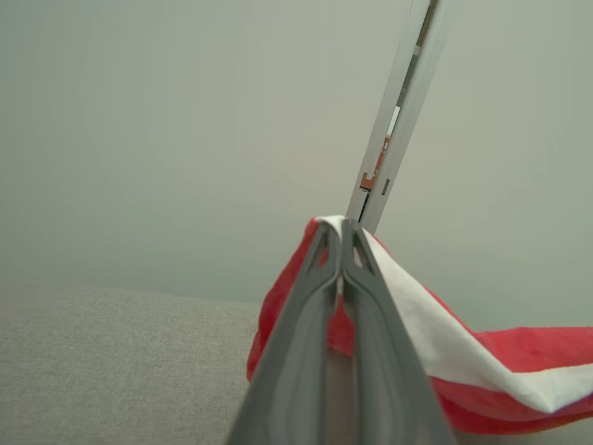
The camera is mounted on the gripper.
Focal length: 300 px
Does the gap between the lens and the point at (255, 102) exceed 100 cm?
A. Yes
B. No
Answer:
B.
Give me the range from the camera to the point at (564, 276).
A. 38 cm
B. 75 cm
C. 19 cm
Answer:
B.
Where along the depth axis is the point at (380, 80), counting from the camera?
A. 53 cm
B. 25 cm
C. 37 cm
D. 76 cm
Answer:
A.
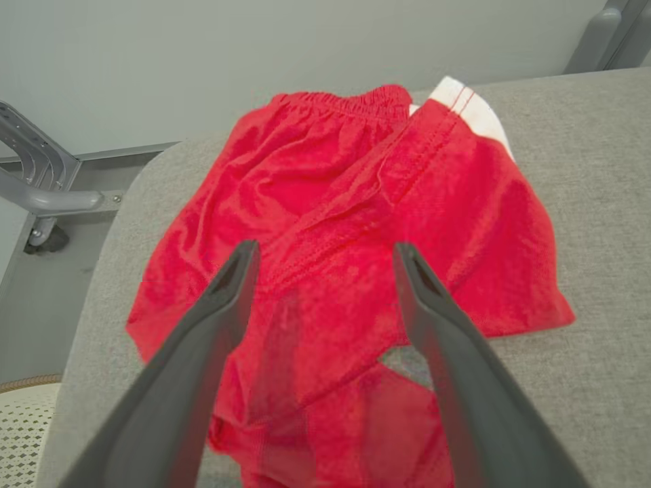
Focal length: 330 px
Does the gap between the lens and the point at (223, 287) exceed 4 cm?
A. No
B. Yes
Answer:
B.
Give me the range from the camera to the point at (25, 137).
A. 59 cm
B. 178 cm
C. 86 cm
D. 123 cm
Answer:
A.
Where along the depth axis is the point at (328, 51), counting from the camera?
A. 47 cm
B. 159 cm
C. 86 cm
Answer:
A.
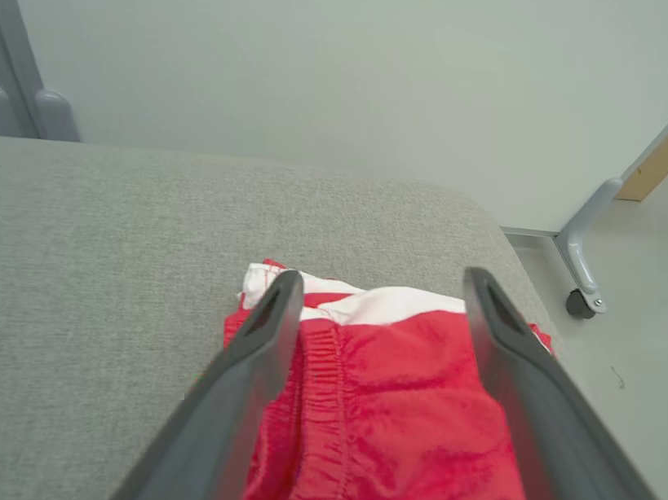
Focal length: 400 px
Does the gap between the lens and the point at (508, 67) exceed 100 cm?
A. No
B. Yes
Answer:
A.
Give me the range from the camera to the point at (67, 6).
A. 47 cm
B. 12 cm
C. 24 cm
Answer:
A.
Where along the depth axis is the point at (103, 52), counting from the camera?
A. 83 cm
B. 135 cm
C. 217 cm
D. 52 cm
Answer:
D.
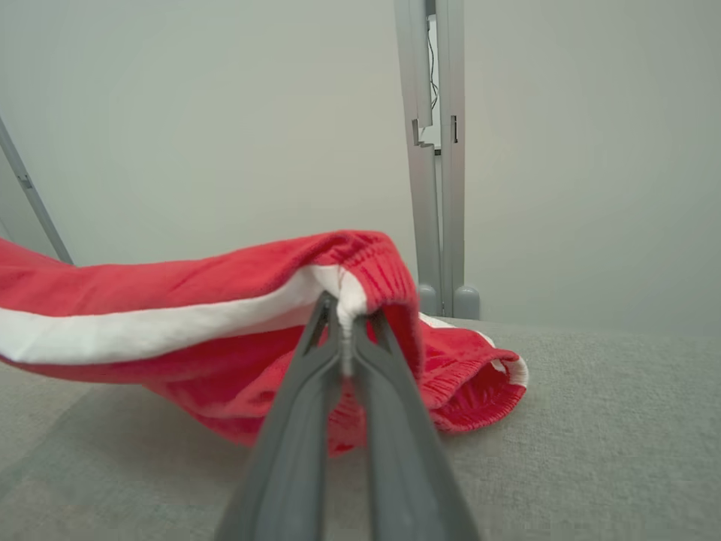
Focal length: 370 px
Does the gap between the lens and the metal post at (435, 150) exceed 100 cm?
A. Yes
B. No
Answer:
B.
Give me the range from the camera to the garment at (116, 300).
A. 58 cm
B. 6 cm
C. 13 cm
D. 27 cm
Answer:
C.
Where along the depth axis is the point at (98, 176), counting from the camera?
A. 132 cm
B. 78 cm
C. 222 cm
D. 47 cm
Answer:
B.
